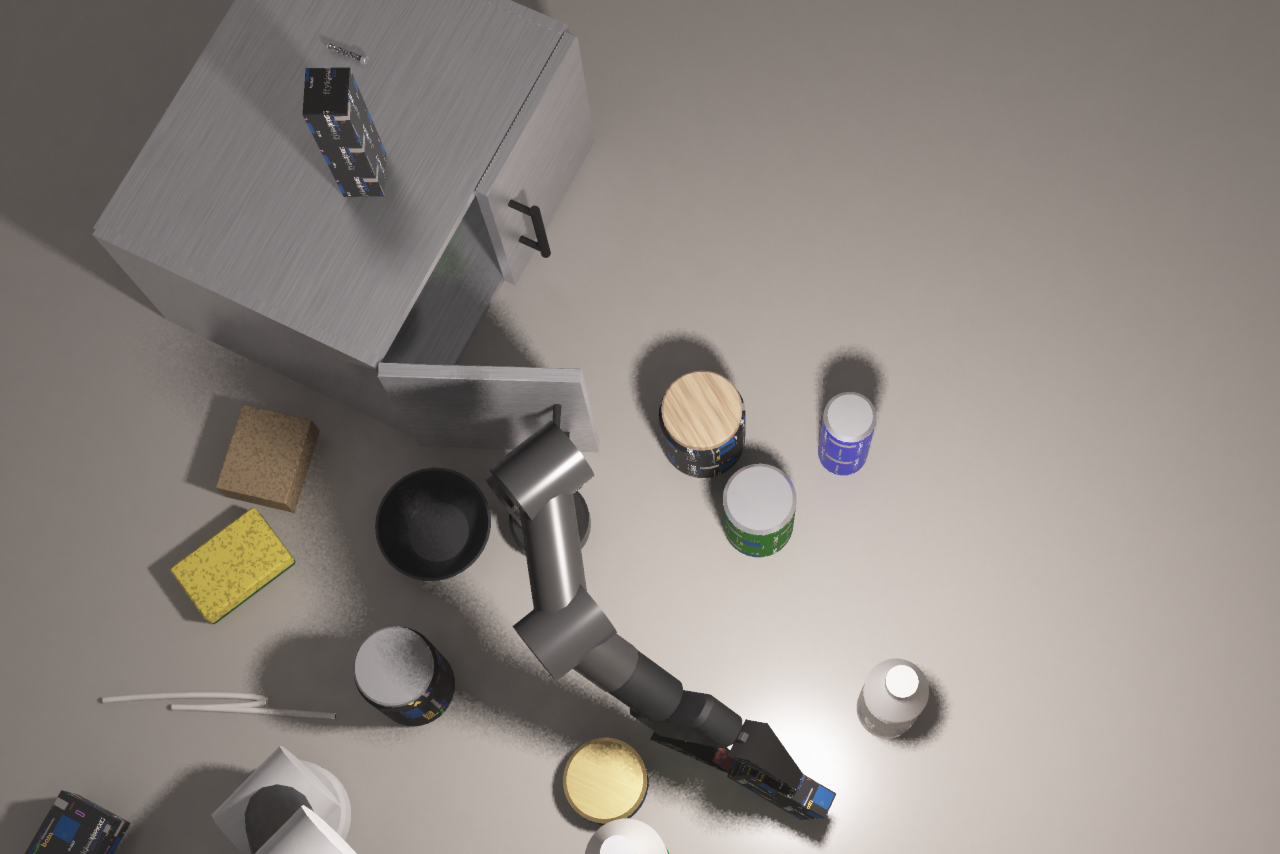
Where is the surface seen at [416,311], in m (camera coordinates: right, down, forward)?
(-0.247, -0.128, 1.970)

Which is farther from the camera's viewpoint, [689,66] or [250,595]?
[689,66]

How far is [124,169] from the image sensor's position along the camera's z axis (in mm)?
2052

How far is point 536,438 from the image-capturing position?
1.584m

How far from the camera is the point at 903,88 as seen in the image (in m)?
2.032

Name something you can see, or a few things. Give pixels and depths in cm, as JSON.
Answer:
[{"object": "sponge", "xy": [232, 566], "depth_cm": 187.8}, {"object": "bolt", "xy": [348, 53], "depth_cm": 180.0}]

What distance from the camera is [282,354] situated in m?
1.862

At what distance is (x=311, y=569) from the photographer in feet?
6.243

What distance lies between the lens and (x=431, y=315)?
196.8 cm

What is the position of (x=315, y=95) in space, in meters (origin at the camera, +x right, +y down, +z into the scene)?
(-0.290, -0.297, 1.596)

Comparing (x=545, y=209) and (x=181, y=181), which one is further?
(x=545, y=209)

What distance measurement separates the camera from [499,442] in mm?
1903

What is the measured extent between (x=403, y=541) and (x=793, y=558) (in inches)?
16.31

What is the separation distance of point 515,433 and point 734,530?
0.254 meters

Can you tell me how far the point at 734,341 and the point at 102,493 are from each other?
70.8cm

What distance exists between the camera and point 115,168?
205.3 cm

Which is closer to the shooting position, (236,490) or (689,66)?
(236,490)

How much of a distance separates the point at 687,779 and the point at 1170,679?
504mm
